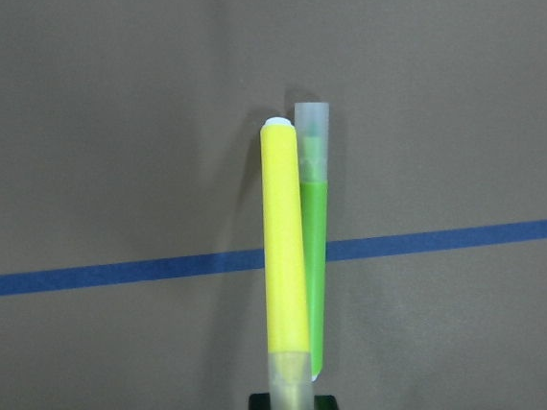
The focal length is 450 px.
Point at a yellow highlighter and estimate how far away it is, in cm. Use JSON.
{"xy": [291, 390], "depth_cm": 13.9}
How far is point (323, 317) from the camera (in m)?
0.213
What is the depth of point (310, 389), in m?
0.142
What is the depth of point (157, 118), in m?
0.203
